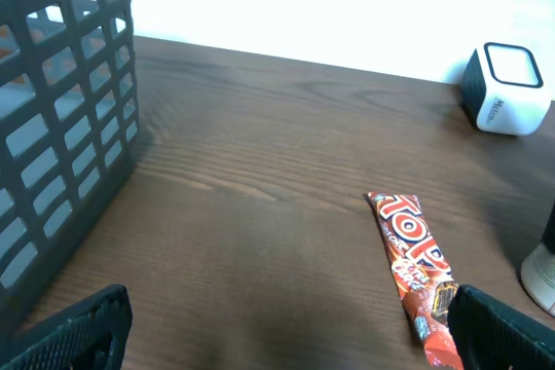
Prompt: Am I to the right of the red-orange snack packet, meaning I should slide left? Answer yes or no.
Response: No

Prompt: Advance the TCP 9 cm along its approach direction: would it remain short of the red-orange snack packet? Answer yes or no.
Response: Yes

